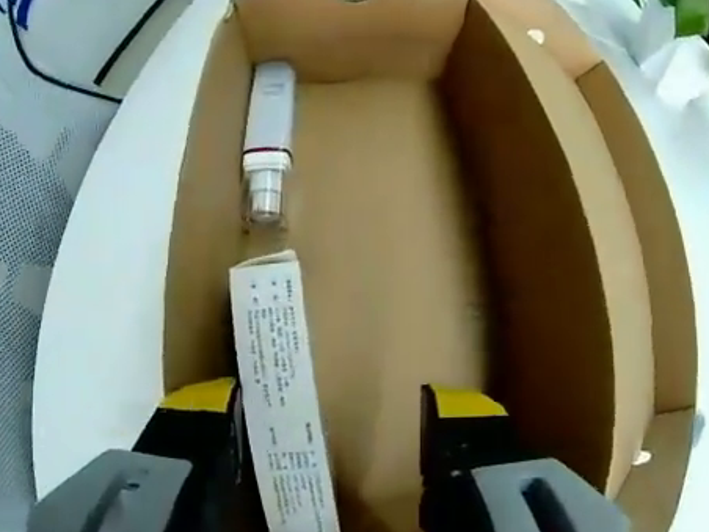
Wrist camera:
If the robot picked up the white tube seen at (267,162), it would carry it to the box seen at (477,233) by moving it to the right in the frame.
toward the slim white printed pack, the camera-relative depth direction for the box seen at (477,233): closer
Pushing the white tube to the slim white printed pack moves it, in depth from the camera, closer
